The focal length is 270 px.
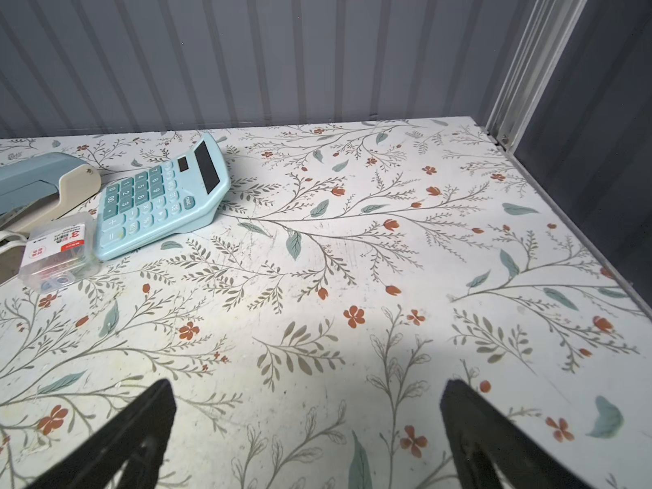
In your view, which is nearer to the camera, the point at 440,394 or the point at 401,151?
the point at 440,394

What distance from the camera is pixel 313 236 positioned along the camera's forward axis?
270 mm

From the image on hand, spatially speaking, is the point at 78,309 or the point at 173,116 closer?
the point at 78,309

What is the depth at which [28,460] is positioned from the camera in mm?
153

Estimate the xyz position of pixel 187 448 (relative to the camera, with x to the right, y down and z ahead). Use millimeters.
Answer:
(-81, 111, 158)

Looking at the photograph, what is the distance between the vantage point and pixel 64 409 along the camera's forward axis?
0.557 ft

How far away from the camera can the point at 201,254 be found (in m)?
0.26

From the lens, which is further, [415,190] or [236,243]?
[415,190]

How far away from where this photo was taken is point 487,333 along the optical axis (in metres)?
0.21

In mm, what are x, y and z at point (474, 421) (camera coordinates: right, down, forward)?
(42, 47, 82)

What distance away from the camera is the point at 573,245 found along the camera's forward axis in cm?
26.1

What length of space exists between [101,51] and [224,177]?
0.31m

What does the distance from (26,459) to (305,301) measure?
0.19 metres

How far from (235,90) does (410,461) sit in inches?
17.74

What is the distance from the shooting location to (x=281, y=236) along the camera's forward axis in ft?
0.89

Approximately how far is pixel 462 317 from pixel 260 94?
1.266 feet

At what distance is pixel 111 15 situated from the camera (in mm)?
339
